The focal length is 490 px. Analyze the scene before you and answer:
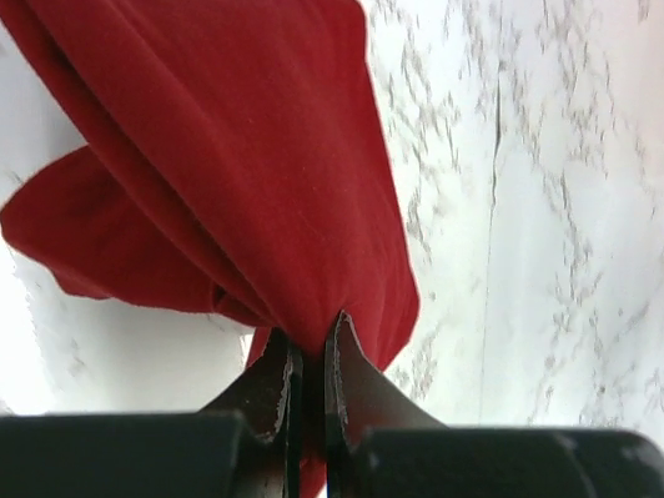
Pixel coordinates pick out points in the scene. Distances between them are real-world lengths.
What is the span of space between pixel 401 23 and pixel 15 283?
255mm

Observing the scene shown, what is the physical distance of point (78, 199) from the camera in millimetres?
183

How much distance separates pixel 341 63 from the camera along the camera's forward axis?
0.249 metres

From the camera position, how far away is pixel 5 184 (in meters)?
0.219

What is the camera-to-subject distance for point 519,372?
0.421m

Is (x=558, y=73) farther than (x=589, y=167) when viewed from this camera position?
No

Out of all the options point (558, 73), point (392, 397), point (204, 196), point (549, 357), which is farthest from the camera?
point (549, 357)

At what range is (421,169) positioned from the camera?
1.068 ft

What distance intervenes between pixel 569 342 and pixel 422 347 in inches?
6.77

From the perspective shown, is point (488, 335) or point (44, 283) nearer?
point (44, 283)

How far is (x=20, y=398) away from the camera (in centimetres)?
24.1

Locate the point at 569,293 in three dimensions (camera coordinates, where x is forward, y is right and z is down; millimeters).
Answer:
(429, 207, 39)

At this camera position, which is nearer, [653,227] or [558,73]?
[558,73]

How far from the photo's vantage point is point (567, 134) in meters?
0.384

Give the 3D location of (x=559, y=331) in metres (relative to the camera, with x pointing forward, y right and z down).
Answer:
(0.434, 0.202, 0.073)

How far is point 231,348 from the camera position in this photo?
0.952 ft

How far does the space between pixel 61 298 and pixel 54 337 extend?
0.021m

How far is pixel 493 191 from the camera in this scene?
36.1cm

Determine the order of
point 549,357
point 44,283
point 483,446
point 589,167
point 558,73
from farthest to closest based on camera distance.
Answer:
point 549,357 → point 589,167 → point 558,73 → point 44,283 → point 483,446

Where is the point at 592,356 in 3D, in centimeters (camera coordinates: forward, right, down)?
(46.7, 24.8, 10.2)

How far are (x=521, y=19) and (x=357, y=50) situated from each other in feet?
0.487

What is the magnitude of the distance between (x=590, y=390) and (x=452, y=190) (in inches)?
11.14

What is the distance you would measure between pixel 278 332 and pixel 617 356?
1.580 feet
